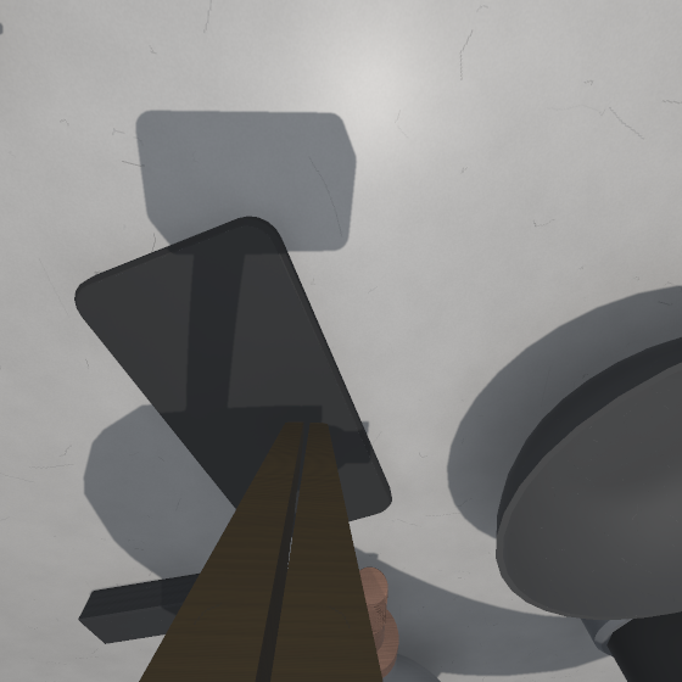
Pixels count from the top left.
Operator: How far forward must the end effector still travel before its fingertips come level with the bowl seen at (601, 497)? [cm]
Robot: 2.8 centimeters or so.
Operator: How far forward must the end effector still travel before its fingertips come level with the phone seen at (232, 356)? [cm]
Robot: 1.0 centimeters or so.
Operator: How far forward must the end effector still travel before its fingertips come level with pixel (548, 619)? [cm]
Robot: 4.0 centimeters or so.
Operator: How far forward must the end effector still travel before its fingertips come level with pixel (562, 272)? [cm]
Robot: 2.4 centimeters or so.
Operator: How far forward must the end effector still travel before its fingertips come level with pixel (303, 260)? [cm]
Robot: 1.9 centimeters or so.
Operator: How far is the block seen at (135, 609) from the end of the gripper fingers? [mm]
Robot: It's 173 millimeters.
